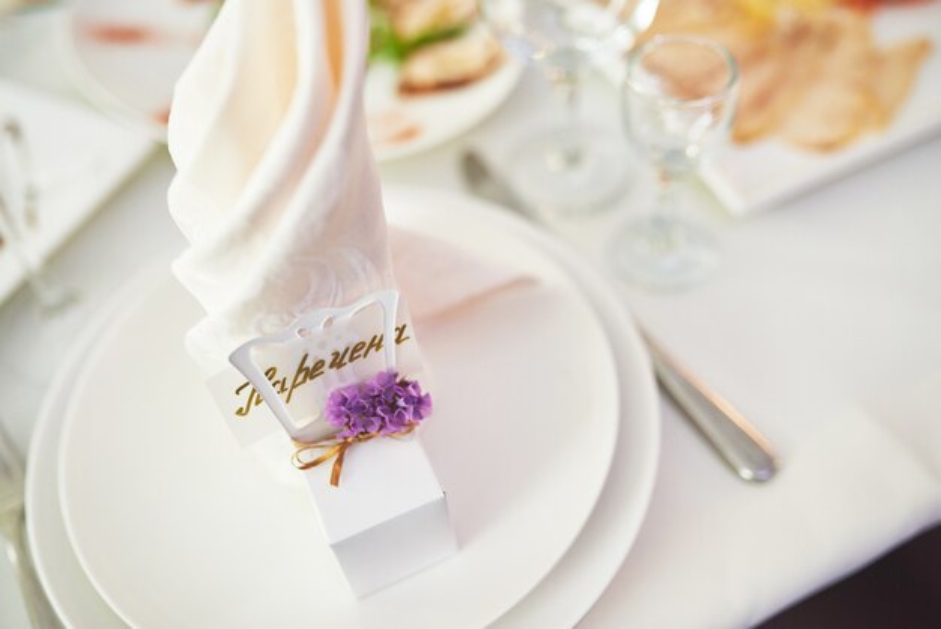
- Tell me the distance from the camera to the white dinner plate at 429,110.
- 84.8 centimetres.
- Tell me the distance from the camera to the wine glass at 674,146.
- 71.7 centimetres.
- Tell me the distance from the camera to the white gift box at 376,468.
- 59.6 centimetres.
